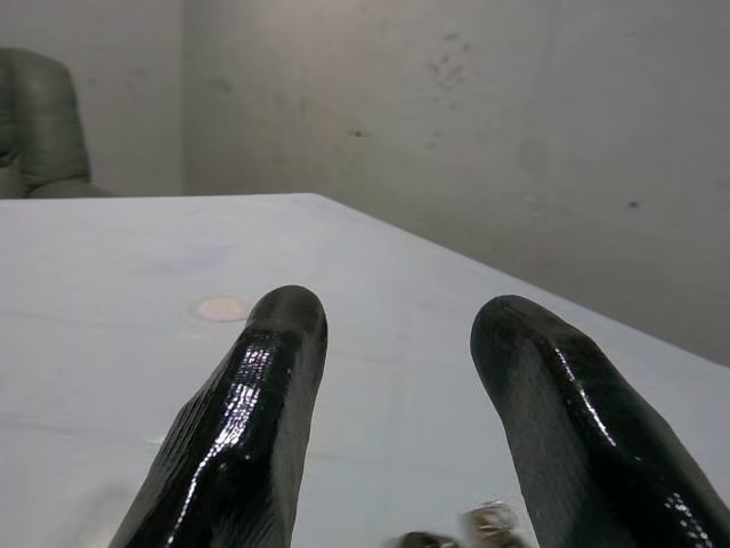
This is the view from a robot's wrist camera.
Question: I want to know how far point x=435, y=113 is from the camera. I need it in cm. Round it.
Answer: 88 cm

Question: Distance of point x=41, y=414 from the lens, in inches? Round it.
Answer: 10 in

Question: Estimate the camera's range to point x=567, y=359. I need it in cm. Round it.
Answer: 7 cm

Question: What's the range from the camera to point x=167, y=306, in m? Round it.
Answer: 0.40 m

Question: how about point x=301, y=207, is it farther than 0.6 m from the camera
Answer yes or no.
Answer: yes

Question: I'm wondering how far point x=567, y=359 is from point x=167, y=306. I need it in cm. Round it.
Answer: 39 cm

